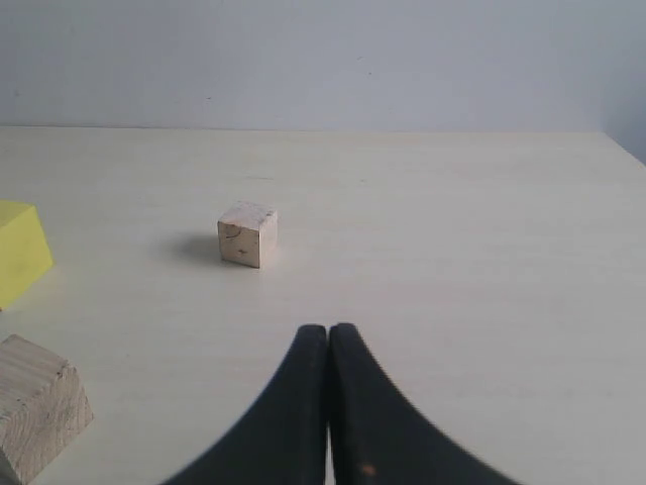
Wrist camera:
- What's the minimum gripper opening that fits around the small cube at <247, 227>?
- The small cube at <247, 227>: about 5.1 centimeters.
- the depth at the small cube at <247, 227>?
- 41.7 centimeters.
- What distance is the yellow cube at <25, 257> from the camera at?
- It's 40.1 centimeters away.
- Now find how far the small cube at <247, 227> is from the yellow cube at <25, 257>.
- I get 17.6 centimeters.
